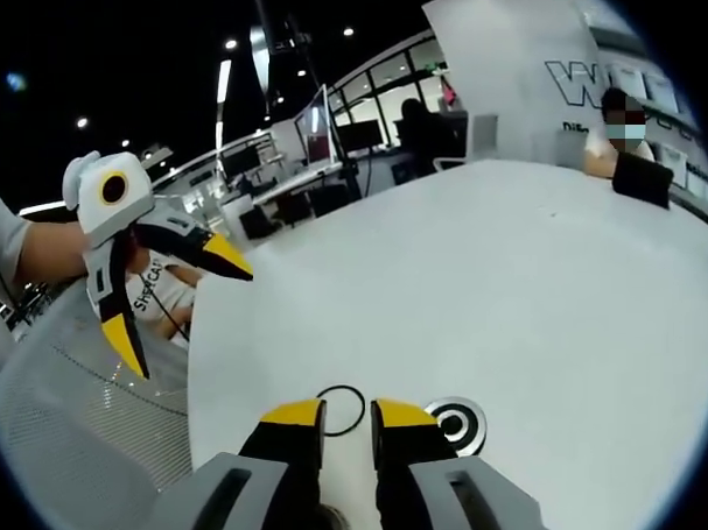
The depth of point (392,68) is two hundred seventy-six centimetres.
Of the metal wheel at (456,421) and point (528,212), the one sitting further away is point (528,212).
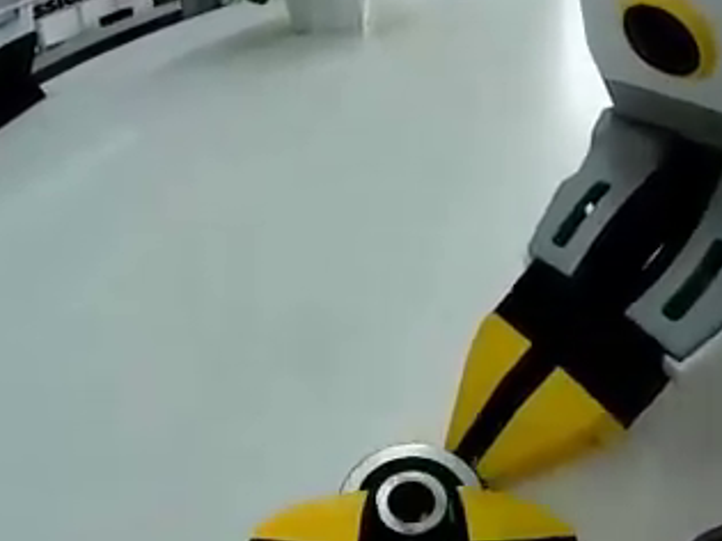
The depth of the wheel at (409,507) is twelve centimetres.
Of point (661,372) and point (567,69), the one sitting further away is point (567,69).
